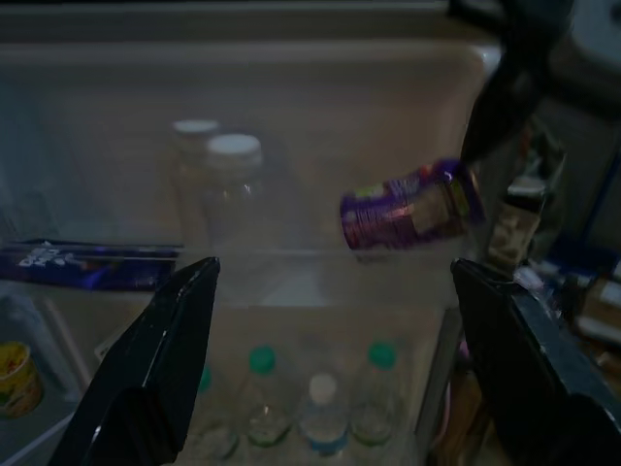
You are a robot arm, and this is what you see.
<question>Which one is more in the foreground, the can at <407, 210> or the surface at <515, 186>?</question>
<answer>can at <407, 210></answer>
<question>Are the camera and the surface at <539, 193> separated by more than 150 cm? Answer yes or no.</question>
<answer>No</answer>
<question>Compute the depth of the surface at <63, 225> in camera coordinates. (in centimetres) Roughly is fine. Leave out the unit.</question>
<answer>35</answer>
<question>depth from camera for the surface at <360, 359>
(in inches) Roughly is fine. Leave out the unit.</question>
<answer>16</answer>
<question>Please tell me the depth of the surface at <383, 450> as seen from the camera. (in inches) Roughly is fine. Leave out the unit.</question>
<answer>17</answer>
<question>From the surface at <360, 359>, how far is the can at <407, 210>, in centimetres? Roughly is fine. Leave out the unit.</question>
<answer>20</answer>
